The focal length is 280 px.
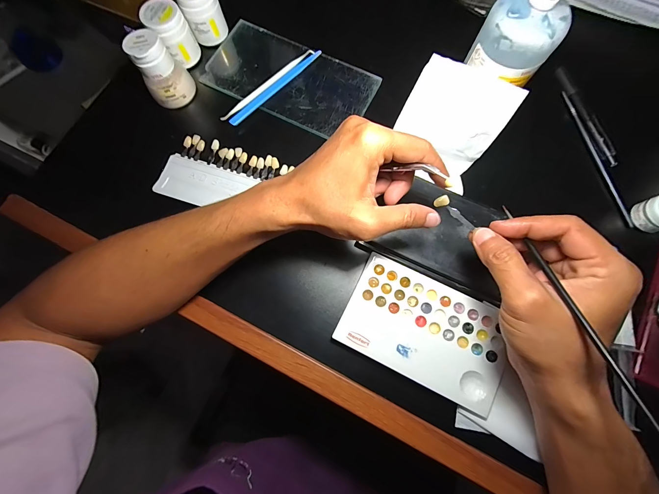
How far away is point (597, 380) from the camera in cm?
17.8

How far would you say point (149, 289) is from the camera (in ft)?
0.74

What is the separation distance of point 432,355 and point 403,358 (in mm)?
27

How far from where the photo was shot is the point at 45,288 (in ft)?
0.71

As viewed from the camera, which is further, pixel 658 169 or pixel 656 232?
pixel 658 169

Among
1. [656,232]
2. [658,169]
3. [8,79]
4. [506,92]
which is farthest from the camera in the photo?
[8,79]

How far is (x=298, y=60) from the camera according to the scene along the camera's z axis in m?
0.34

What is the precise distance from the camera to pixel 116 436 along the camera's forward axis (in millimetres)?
897

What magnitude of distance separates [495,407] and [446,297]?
103 millimetres

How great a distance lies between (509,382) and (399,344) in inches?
4.09

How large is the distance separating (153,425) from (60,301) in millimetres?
1032

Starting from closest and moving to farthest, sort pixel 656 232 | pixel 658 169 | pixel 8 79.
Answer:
pixel 656 232 < pixel 658 169 < pixel 8 79

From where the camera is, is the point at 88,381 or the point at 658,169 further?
the point at 658,169

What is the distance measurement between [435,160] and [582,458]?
0.737ft

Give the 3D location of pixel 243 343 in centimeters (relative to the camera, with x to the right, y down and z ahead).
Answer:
(-8.3, 9.3, 27.2)

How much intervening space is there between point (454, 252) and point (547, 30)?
0.18 meters

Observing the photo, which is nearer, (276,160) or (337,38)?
(276,160)

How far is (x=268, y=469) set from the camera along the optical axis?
0.30 m

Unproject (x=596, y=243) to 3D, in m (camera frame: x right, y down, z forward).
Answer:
(0.173, -0.002, 0.183)

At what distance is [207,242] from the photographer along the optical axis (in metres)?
0.22

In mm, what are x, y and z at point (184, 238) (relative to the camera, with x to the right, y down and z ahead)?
(-112, -7, 217)

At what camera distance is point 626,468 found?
0.17m

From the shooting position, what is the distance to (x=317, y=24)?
0.63 m
